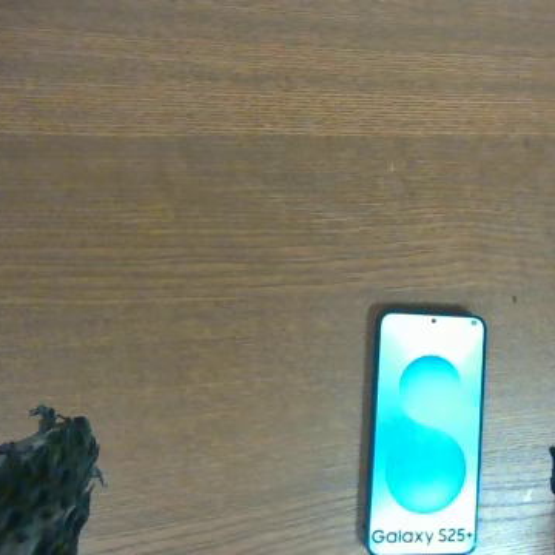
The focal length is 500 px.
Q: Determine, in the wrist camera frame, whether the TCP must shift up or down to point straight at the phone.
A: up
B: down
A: B
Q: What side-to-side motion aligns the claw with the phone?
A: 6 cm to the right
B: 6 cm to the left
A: A
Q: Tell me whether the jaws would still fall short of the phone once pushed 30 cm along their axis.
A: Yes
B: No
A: B
